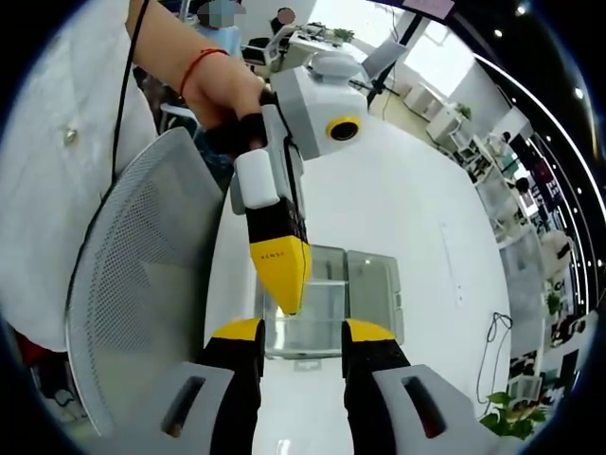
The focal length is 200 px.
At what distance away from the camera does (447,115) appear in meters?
2.450

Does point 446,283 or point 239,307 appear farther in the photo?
point 446,283

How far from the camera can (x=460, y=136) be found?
7.533 feet

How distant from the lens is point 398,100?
341.4cm

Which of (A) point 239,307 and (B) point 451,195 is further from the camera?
(B) point 451,195

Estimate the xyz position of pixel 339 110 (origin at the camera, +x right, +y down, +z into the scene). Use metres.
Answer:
(0.025, -0.085, 0.121)

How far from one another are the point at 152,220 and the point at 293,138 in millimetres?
190

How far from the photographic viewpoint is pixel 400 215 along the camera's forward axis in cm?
45.1

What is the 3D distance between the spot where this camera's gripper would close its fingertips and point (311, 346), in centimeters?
17.4

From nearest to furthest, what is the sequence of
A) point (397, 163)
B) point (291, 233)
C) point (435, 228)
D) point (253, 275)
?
point (291, 233) < point (253, 275) < point (435, 228) < point (397, 163)

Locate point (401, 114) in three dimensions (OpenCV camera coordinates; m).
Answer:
(1.798, -2.181, 2.930)

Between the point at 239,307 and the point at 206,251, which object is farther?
the point at 206,251

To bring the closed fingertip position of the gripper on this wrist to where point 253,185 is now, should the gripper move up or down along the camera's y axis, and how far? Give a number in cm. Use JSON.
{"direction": "up", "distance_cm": 8.7}

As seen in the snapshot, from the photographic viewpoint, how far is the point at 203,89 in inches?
4.71

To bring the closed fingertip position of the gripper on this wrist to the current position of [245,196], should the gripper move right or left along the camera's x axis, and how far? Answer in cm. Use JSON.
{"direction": "left", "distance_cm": 3.6}

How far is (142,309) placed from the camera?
0.529 ft

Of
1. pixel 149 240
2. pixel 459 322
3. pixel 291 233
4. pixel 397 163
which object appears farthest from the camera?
pixel 397 163

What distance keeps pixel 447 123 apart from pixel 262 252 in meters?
3.951

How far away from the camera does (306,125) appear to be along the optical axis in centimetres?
13.0

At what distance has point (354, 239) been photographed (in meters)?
0.375

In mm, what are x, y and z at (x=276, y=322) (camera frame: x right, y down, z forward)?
(-38, 130, 265)

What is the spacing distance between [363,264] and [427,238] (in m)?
0.263

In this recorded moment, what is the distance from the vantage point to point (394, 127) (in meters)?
0.713

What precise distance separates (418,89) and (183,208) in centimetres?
489.7

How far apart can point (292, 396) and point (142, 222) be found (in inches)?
12.02

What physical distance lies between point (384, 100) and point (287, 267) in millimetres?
4134

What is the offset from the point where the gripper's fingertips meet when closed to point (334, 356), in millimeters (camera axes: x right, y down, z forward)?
(37, 103, 100)
